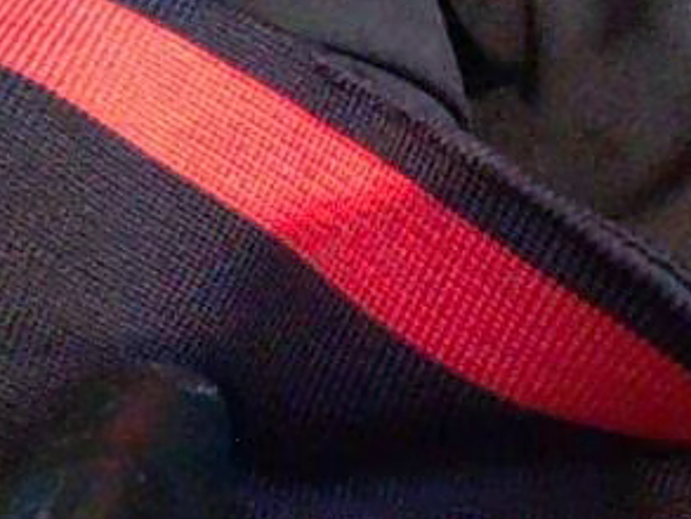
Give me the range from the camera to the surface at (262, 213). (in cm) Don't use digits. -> Ten centimetres
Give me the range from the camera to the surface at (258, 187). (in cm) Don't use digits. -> Ten centimetres
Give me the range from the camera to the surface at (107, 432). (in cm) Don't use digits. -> Eight centimetres
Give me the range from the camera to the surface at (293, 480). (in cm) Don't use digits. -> Ten centimetres
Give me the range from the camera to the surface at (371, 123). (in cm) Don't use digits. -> Nine centimetres
